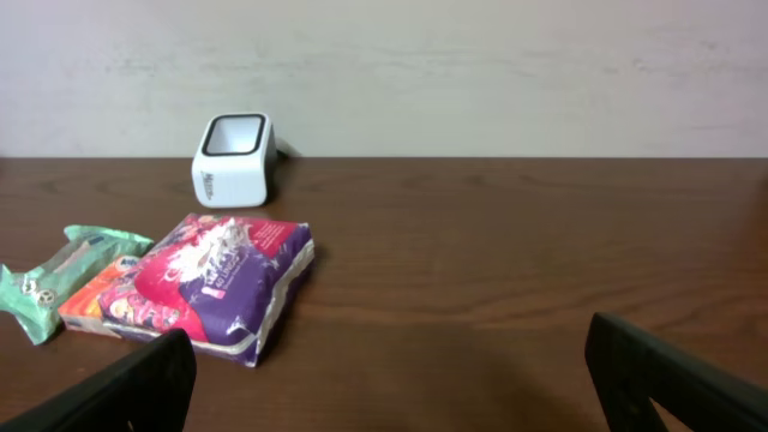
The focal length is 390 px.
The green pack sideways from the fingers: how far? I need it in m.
0.278 meters left
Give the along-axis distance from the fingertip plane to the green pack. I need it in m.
0.183 meters
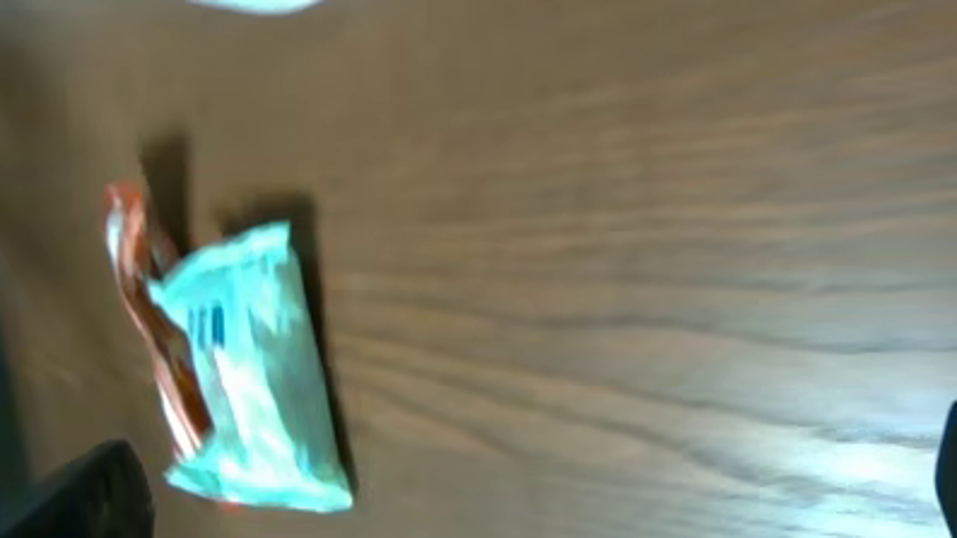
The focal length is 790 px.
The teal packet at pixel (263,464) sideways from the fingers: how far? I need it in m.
0.108 meters left
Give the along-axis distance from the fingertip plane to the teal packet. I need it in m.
0.176 meters
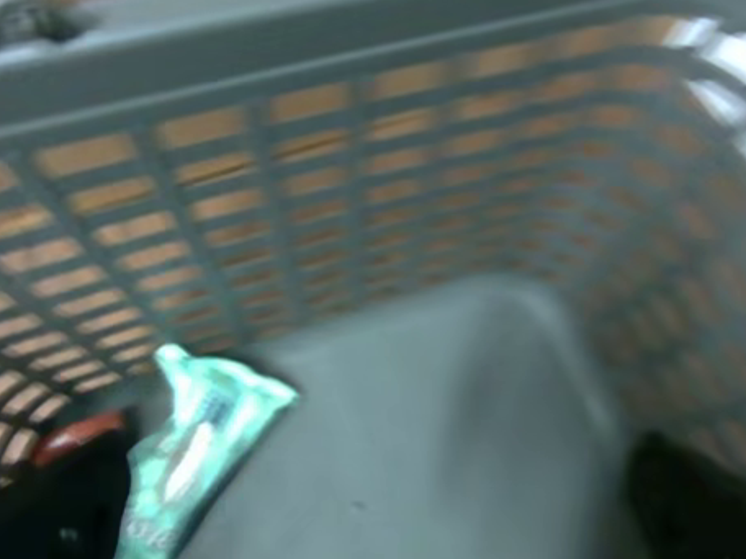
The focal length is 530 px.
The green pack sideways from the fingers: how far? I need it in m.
0.084 meters left
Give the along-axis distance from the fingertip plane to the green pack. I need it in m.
0.169 meters
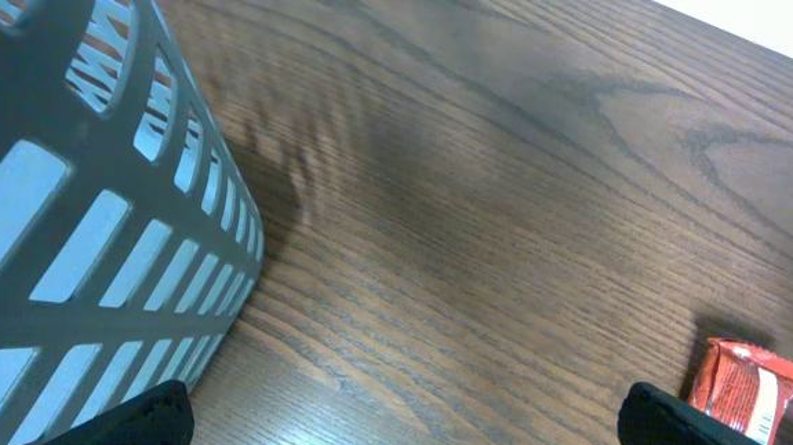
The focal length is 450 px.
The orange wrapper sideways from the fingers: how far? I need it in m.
0.191 meters right
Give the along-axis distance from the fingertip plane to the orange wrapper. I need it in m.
0.117 meters
